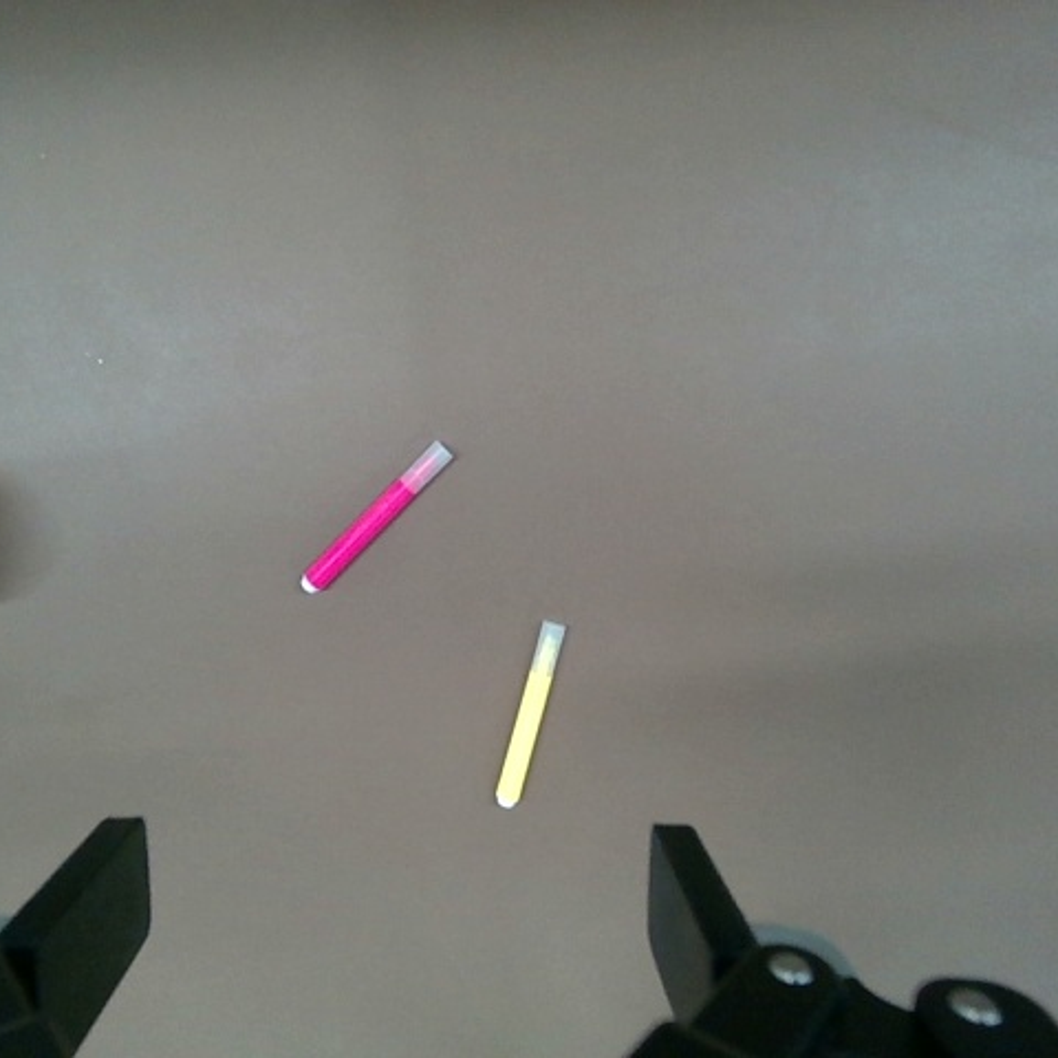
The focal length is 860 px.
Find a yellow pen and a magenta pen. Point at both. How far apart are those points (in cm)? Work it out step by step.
Yellow pen: pixel (549, 644), depth: about 57.9 cm
Magenta pen: pixel (406, 486), depth: about 56.6 cm
Offset across the image: about 14.4 cm
Depth offset = 57.9 - 56.6 = 1.3 cm
Total distance = sqrt(offset across the image^2 + depth offset^2) = sqrt(14.4^2 + 1.3^2) = 14.5 cm
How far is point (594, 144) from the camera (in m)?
0.544
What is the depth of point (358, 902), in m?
0.606
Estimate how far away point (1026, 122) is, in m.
0.533
